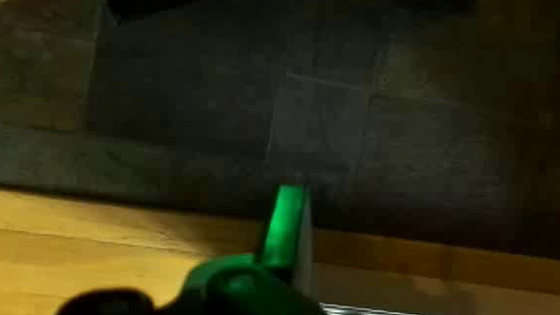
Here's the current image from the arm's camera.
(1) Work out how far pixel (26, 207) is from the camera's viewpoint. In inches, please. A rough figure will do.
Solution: 46 in
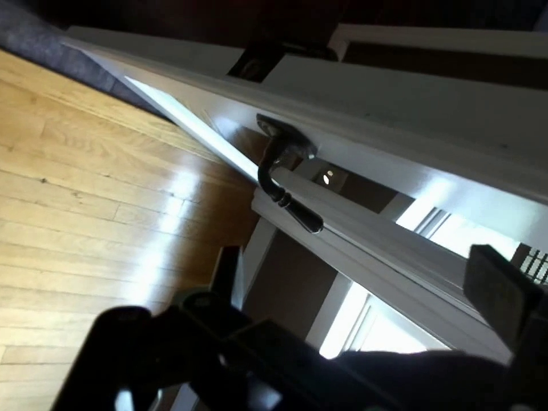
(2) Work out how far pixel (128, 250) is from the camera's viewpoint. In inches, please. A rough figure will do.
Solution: 51 in
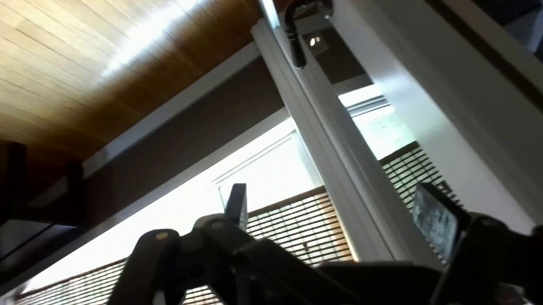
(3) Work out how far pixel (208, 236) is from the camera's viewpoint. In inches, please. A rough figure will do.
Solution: 4 in
